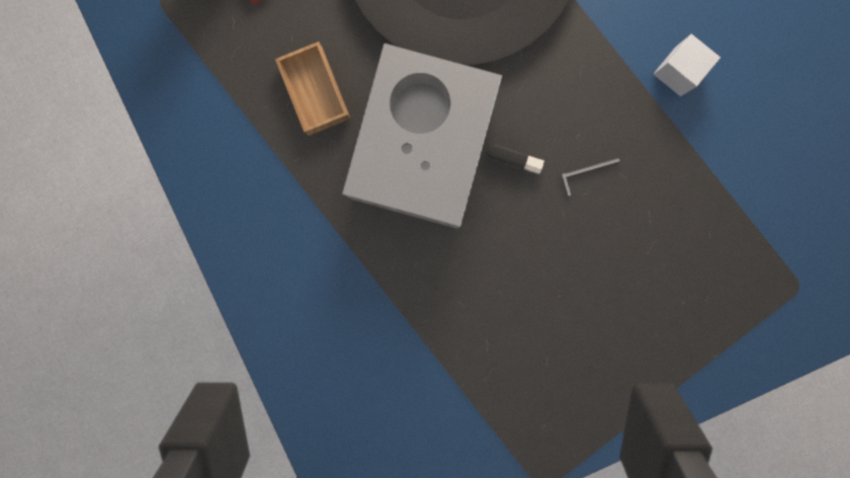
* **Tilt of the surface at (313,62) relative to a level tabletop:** 0 degrees
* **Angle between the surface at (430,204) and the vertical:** 90 degrees
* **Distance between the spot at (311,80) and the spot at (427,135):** 14 cm
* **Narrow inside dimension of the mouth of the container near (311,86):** 4 cm
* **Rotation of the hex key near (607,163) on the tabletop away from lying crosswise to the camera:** 16 degrees
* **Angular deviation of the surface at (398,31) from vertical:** 76 degrees
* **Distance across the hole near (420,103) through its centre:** 5 cm
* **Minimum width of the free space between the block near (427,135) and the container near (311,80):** 2 cm
